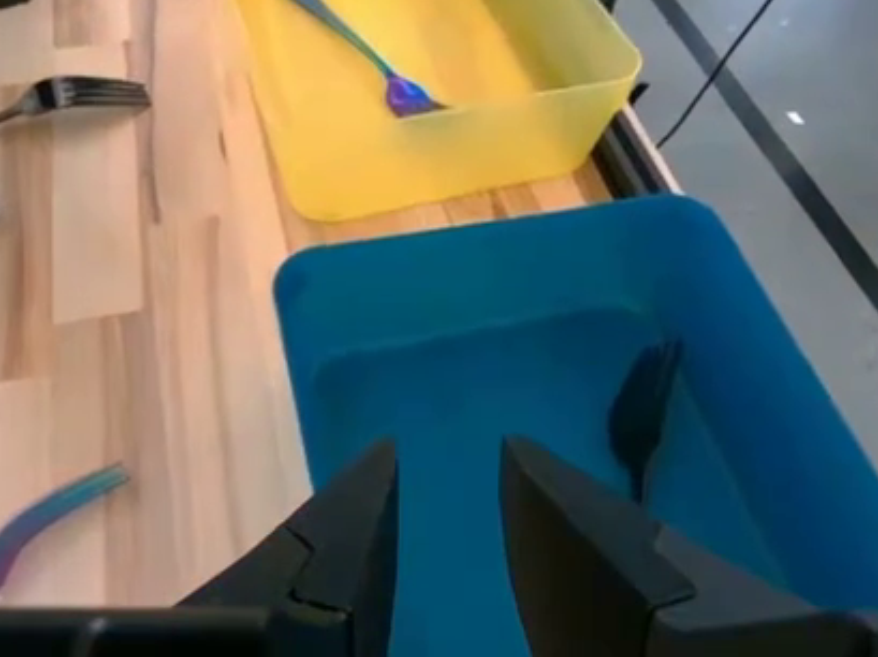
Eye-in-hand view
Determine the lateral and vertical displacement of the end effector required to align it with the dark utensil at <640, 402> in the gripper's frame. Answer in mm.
The sideways and vertical offset from the gripper's axis to the dark utensil at <640, 402> is 99 millimeters to the right and 78 millimeters down.
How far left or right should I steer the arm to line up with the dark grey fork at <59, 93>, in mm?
I'd say 201 millimeters to the left.
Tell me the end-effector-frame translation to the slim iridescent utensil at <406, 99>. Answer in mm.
The gripper should go 3 millimeters to the left, 46 millimeters up and 338 millimeters forward.
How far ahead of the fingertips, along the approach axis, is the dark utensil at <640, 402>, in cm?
That'd be 18.5 centimeters.
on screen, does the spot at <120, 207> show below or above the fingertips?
In the image, the spot at <120, 207> is above the fingertips.
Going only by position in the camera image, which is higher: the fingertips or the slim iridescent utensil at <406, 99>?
In the camera image, the slim iridescent utensil at <406, 99> appears higher than the fingertips.
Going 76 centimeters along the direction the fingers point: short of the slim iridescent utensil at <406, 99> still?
nope
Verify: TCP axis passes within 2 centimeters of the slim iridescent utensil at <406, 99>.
nope
